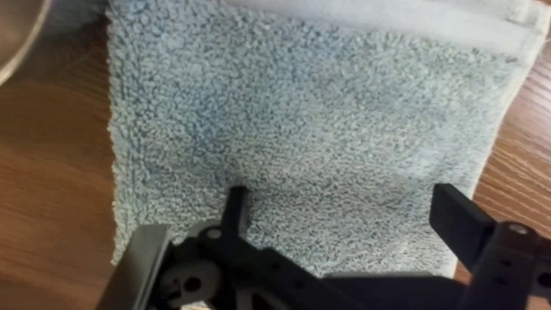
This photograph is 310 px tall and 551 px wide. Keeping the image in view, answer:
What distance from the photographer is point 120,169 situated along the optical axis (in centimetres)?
14.6

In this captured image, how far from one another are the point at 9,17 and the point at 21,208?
0.264ft

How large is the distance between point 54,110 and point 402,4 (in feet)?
0.477

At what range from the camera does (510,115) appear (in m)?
0.172

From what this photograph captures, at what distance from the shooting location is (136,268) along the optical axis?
96 millimetres

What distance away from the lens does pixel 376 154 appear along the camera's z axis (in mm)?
158

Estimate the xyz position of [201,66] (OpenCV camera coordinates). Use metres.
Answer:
(-0.029, -0.034, 0.134)

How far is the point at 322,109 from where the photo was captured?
5.77 inches

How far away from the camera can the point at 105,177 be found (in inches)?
6.00

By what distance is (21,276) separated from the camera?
6.50 inches

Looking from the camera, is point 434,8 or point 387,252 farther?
point 387,252

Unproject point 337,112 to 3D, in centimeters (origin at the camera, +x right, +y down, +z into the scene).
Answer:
(2.7, -1.8, 14.8)

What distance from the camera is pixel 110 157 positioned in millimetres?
149

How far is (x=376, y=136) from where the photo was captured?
15.5 cm

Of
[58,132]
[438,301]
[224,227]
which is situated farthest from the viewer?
[58,132]

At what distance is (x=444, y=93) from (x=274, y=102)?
0.249ft

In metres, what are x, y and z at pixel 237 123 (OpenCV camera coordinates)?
(-0.016, -0.013, 0.144)

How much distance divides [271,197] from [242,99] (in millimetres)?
48

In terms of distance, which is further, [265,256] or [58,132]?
[58,132]

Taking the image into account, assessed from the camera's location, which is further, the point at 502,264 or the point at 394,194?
the point at 394,194

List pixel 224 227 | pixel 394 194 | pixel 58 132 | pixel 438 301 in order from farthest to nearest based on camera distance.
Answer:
pixel 394 194 > pixel 58 132 > pixel 224 227 > pixel 438 301

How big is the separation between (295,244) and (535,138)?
0.138 meters
